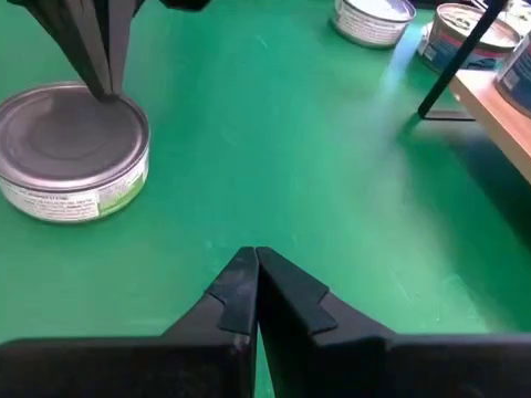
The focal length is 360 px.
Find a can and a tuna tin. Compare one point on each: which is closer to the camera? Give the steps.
Can: at (65, 139), depth: about 18.5 cm
Tuna tin: at (370, 21), depth: about 36.3 cm
Comparison: 18.5 < 36.3
Closer: can
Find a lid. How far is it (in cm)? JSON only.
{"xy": [456, 20], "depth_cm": 35.7}
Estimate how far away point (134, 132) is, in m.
0.196
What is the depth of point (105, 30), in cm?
17.7
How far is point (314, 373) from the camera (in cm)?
5.7
